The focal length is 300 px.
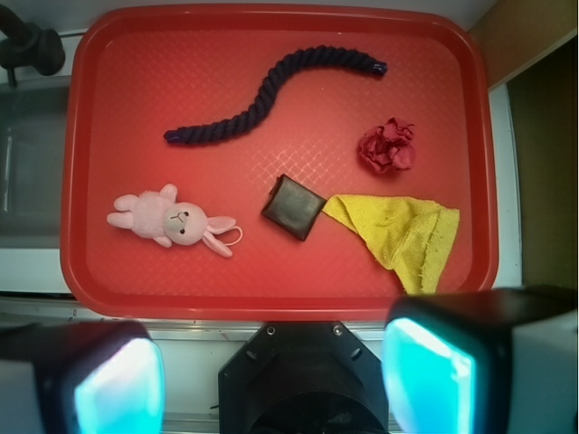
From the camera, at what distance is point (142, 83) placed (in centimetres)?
26.8

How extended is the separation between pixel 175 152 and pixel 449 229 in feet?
0.819

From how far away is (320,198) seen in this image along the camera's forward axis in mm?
240

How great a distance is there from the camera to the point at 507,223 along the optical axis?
0.265 metres

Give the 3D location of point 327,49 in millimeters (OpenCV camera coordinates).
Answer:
(48, -155, 262)

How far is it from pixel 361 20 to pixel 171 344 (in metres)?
0.340

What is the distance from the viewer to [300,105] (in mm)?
267

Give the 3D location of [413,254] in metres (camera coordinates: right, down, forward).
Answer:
(0.118, 0.028, 0.251)

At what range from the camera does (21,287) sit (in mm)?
256

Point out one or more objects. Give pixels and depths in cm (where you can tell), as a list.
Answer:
- dark blue rope [272, 95]
- black box [294, 206]: 23.9 cm
- shiny red scrunchie [388, 147]: 24.6 cm
- pink bunny [173, 220]: 22.5 cm
- yellow cloth [403, 231]: 25.6 cm
- red tray [272, 272]: 25.6 cm

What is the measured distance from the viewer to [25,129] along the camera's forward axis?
0.874 feet

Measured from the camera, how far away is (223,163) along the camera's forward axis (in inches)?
10.32

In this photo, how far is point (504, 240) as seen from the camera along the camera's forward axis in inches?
10.38

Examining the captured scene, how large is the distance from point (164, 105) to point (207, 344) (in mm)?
216

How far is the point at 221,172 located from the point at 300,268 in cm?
10.8
